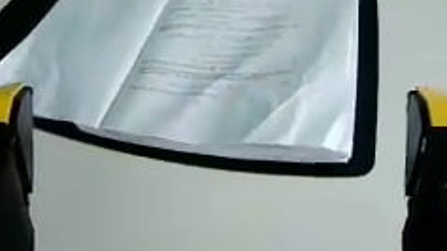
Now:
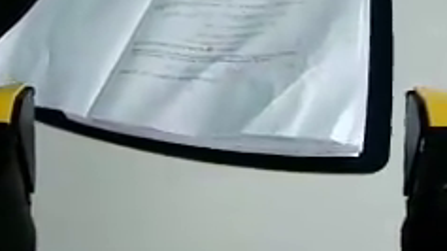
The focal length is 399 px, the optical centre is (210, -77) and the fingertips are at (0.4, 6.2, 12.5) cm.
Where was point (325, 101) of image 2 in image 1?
[317, 114]
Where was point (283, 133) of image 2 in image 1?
[281, 141]
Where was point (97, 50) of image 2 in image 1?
[105, 67]
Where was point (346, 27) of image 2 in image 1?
[336, 48]
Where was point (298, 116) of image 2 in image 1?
[294, 127]
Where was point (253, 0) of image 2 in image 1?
[251, 24]
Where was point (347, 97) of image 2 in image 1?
[338, 110]
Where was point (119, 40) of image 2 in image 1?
[126, 59]
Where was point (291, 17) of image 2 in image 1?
[287, 39]
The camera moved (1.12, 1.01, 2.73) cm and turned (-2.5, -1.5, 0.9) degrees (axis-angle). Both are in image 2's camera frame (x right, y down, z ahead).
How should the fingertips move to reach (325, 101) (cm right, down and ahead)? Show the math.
Match in image 1: (317, 114)
Lens distortion: too large to triangulate
Depth ≈ 19.8 cm
Right of the camera ≈ 6.3 cm
Down from the camera ≈ 9.8 cm
Offset = (right, down, depth) − fingertips = (6.3, 9.8, 19.8) − (0.4, 6.2, 12.5) = (5.9, 3.6, 7.3) cm
Between the fingers? no
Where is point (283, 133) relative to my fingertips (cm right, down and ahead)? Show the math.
Match in image 1: (281, 141)
Lens distortion: too large to triangulate
Depth ≈ 18.9 cm
Right of the camera ≈ 3.9 cm
Down from the camera ≈ 11.1 cm
Offset = (right, down, depth) − fingertips = (3.9, 11.1, 18.9) − (0.4, 6.2, 12.5) = (3.5, 4.9, 6.4) cm
Between the fingers? no
